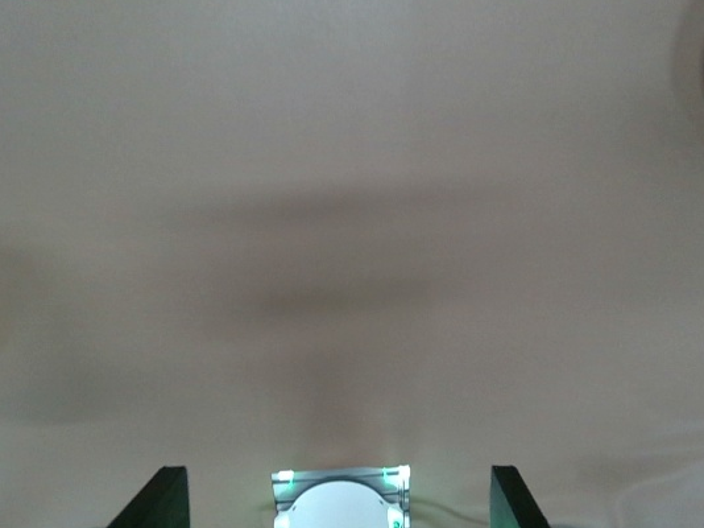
Query: The point at (16, 169) vs the point at (551, 324): is the first one farther from the camera?
Result: nope
Query: The point at (545, 98) vs the point at (591, 486): is the first one farther from the camera?
Result: nope
Query: From the camera's point of view, is the point at (23, 404) more than 0.4 metres away?
Result: yep
